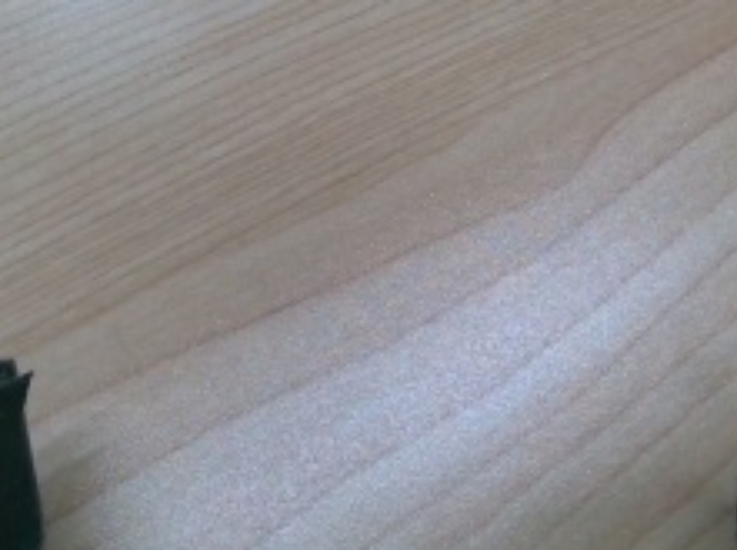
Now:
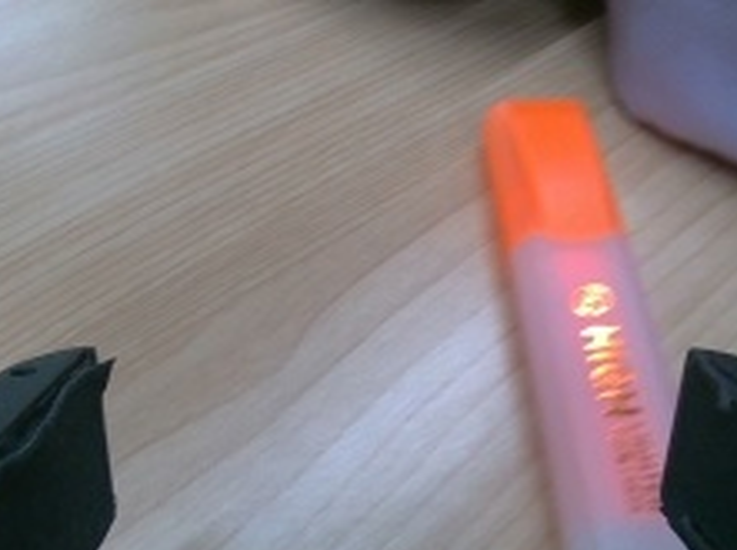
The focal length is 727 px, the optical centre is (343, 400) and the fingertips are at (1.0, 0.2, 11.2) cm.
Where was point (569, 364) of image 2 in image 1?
out of view
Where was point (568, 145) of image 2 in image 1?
out of view
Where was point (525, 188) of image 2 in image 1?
out of view
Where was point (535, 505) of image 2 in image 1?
out of view
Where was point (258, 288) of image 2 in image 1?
[538, 87]
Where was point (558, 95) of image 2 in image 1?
out of view
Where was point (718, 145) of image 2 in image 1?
out of view
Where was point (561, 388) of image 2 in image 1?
out of view
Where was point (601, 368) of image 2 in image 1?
out of view
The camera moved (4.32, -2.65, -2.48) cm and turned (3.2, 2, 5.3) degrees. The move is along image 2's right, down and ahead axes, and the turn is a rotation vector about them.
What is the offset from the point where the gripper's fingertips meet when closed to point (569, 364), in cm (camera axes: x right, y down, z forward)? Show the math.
In image 1: out of view, so can't triangulate
Estimated depth ≈ 13.4 cm
Right of the camera = (x - centre x) * depth / focal length = (569 - 343) * 13.4 / 727 = 4.2 cm
Down from the camera = (y - centre y) * depth / focal length = (364 - 400) * 13.4 / 727 = -0.7 cm
Offset = (right, down, depth) - fingertips = (4.2, -0.7, 13.4) - (1.0, 0.2, 11.2) = (3.2, -0.9, 2.2) cm
Between the fingers? no
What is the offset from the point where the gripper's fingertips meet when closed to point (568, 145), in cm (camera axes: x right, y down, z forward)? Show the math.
In image 1: out of view, so can't triangulate
Estimated depth ≈ 15.7 cm
Right of the camera = (x - centre x) * depth / focal length = (568 - 343) * 15.7 / 727 = 4.9 cm
Down from the camera = (y - centre y) * depth / focal length = (145 - 400) * 15.7 / 727 = -5.5 cm
Offset = (right, down, depth) - fingertips = (4.9, -5.5, 15.7) - (1.0, 0.2, 11.2) = (3.9, -5.7, 4.5) cm
Between the fingers? no
